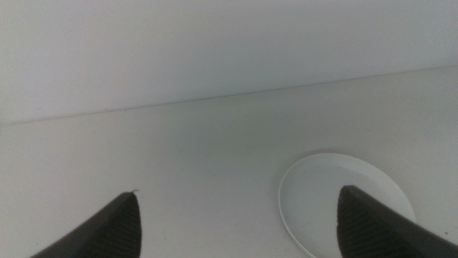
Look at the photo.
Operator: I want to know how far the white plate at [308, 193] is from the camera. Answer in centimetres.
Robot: 48.8 cm
